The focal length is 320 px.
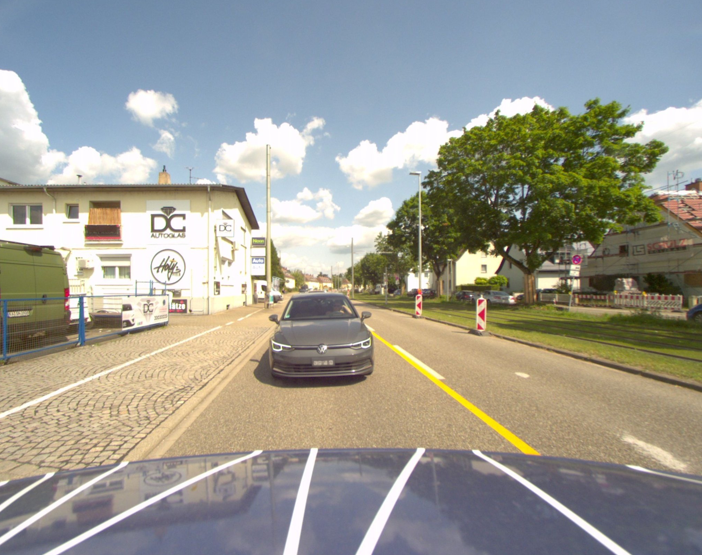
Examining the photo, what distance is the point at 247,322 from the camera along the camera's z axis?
49.3 ft

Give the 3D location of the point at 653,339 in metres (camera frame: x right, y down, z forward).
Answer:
(9.46, 2.01, 11.19)

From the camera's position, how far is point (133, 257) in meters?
16.6

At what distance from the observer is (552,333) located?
12.4 meters

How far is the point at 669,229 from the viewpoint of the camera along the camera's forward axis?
29573 millimetres

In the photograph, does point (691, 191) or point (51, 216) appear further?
point (691, 191)

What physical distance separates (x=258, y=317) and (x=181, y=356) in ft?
34.1

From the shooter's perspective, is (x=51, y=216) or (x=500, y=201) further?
(x=500, y=201)

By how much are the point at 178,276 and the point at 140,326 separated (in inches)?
306

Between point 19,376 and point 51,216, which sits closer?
point 19,376

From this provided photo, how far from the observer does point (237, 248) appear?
20892mm

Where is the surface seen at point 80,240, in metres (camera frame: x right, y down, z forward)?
(-15.33, -2.09, 16.25)

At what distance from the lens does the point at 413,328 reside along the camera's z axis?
43.0ft

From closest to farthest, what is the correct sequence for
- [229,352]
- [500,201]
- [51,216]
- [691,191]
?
[229,352], [51,216], [500,201], [691,191]

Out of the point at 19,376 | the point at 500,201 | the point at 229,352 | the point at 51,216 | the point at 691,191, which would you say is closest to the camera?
the point at 19,376

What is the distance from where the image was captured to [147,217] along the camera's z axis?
16.7 metres

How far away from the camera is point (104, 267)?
16.6 meters

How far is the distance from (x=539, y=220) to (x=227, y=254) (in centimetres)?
2020

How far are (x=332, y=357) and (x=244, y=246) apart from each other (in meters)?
22.2

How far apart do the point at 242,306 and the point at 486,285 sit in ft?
114

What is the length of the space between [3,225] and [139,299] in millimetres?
14430

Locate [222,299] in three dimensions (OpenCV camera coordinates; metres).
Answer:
(-8.00, 1.34, 18.64)

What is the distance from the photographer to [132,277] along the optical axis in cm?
1654
